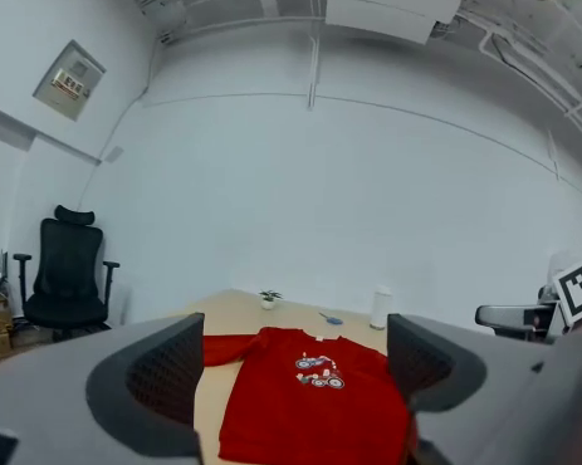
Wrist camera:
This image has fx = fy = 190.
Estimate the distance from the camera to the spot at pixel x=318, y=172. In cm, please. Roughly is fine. 110 centimeters from the camera.
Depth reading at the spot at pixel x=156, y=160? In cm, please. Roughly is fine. Depth: 127 centimeters.
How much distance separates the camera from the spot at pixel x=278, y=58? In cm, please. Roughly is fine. 125 centimeters, roughly.
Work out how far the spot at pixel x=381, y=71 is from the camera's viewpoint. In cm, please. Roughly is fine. It's about 114 centimeters away.
